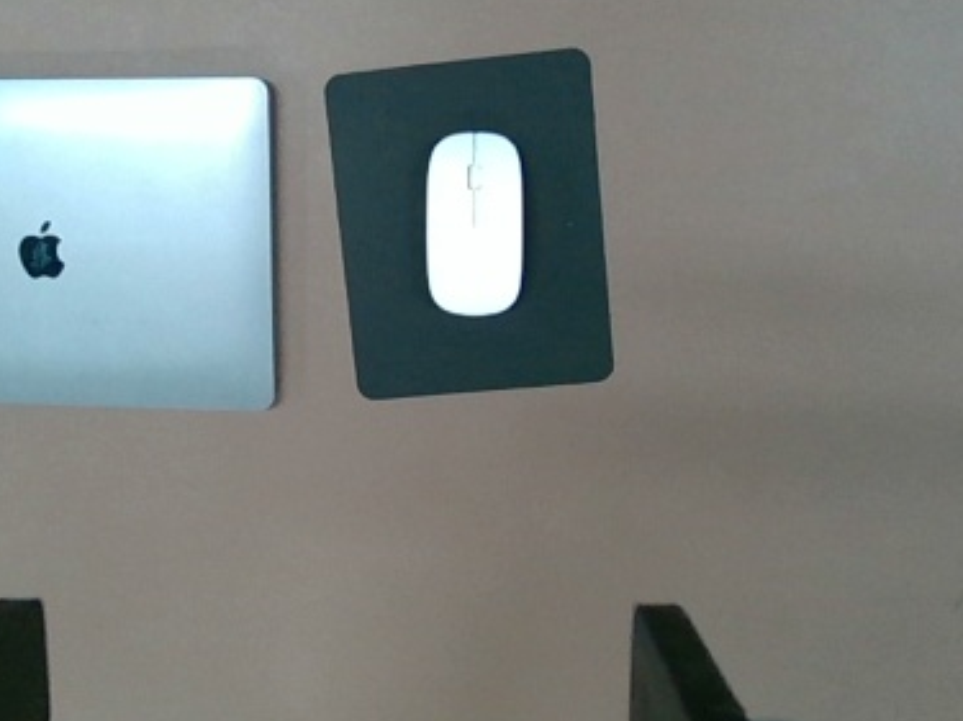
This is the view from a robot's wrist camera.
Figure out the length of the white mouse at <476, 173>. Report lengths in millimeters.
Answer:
Best guess, 113 mm.
